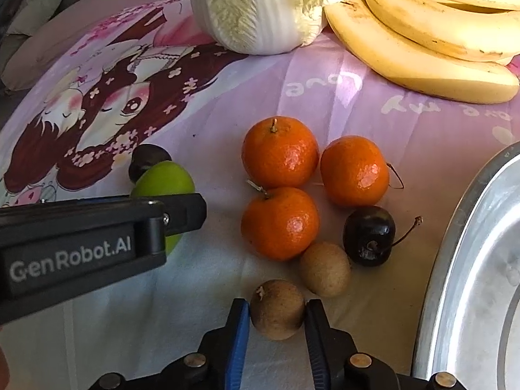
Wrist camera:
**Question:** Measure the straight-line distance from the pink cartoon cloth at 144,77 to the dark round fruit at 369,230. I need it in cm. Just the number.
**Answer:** 26

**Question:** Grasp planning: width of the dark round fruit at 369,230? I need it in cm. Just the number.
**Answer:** 2

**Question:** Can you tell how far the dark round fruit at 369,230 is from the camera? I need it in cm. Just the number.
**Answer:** 12

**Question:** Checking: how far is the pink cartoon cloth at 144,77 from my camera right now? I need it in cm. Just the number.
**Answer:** 23

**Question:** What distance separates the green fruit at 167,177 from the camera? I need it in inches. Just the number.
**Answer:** 5

